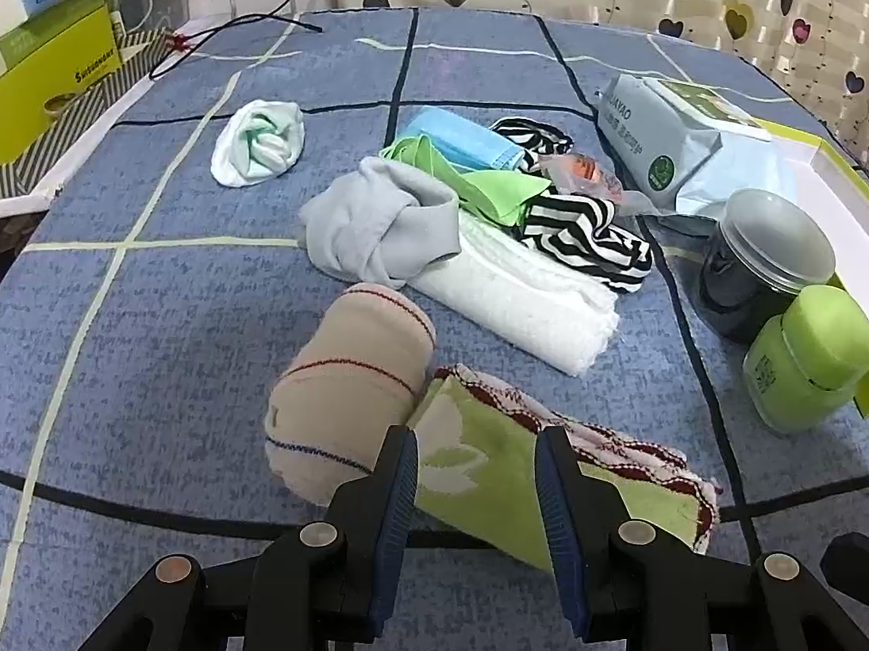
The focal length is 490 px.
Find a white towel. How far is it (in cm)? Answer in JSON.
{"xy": [555, 312], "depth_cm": 21.7}
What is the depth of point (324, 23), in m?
0.510
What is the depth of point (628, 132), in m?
0.320
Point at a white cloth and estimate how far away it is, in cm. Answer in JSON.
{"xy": [260, 141], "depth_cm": 26.8}
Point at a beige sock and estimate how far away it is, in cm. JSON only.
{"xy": [357, 381], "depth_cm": 16.3}
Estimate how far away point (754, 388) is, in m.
0.213
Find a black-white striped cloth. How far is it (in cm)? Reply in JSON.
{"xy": [574, 230], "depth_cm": 21.4}
